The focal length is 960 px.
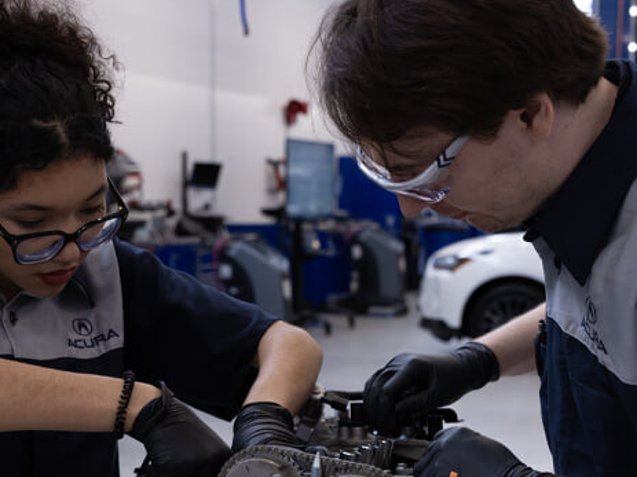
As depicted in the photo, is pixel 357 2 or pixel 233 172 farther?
pixel 233 172

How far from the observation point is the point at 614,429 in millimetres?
1101

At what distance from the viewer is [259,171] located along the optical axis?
35.2 feet

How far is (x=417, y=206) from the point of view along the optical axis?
4.08ft

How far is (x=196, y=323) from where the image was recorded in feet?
4.90

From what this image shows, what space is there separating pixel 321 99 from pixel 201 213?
7719 mm

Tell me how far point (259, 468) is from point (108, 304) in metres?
0.44

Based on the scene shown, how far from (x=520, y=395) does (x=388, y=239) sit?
441 cm

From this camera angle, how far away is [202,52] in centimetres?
962

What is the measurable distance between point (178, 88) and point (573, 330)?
832 centimetres

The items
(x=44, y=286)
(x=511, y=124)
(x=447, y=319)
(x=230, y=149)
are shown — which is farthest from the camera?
(x=230, y=149)

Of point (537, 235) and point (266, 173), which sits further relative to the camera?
point (266, 173)

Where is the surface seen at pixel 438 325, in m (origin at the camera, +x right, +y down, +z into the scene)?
(0.86, 0.62, 6.93)

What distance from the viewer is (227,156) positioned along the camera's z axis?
10.1 metres

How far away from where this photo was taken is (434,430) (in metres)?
1.55

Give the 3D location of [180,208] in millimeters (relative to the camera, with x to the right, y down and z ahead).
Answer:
(-1303, -285, 9117)

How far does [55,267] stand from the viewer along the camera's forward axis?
1.32m

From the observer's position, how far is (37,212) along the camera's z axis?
127cm

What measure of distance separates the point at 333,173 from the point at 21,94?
10.3 metres

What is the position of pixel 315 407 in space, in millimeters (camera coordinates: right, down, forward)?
(-4, 277, 1566)

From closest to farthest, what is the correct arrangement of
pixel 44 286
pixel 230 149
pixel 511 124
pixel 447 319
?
pixel 511 124, pixel 44 286, pixel 447 319, pixel 230 149

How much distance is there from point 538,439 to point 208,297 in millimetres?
3873

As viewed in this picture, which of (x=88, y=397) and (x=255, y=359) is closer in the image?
(x=88, y=397)
